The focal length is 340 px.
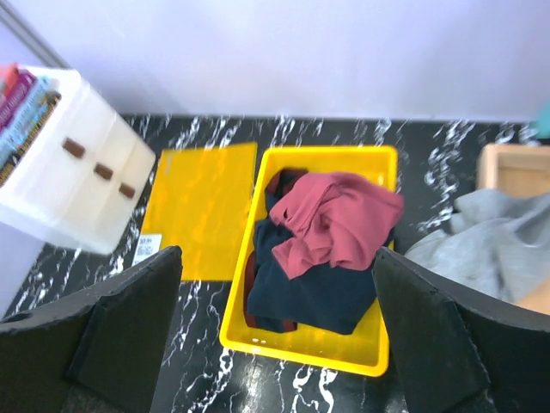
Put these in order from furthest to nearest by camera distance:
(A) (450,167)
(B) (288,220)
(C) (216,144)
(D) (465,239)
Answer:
(C) (216,144) → (A) (450,167) → (D) (465,239) → (B) (288,220)

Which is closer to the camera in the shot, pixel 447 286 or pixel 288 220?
pixel 447 286

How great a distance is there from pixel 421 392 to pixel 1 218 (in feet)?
2.592

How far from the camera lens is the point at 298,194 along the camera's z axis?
0.495 metres

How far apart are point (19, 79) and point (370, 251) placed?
63.3 centimetres

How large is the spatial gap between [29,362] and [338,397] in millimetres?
514

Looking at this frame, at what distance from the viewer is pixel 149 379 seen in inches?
4.46

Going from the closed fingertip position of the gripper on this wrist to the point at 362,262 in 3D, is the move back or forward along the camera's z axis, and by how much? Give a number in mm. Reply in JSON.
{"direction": "forward", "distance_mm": 294}

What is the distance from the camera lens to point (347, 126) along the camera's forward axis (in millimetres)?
716

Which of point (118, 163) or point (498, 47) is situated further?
point (118, 163)

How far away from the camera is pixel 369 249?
44.3cm

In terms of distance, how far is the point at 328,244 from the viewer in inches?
17.37

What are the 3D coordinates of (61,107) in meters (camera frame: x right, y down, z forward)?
(-0.382, -0.181, 0.586)

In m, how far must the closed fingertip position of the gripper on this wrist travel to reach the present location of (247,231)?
0.443

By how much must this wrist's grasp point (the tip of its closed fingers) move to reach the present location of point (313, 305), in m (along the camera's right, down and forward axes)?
(0.051, 0.117, 0.329)

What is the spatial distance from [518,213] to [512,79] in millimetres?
240

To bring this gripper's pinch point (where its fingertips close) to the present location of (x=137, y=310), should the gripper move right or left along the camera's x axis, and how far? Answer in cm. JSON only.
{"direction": "left", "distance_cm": 4.2}

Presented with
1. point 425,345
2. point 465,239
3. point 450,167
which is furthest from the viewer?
point 450,167

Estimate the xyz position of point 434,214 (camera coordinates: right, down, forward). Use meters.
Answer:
(0.270, 0.008, 0.579)

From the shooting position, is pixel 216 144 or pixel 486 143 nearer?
pixel 486 143

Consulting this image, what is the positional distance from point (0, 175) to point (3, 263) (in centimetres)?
30.2

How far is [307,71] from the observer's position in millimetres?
647

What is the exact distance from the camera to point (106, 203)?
689 mm

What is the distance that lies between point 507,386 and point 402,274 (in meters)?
0.052

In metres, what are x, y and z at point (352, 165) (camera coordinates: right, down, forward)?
(0.141, -0.084, 0.639)

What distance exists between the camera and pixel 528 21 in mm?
469

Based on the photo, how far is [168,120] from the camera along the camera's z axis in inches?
34.58
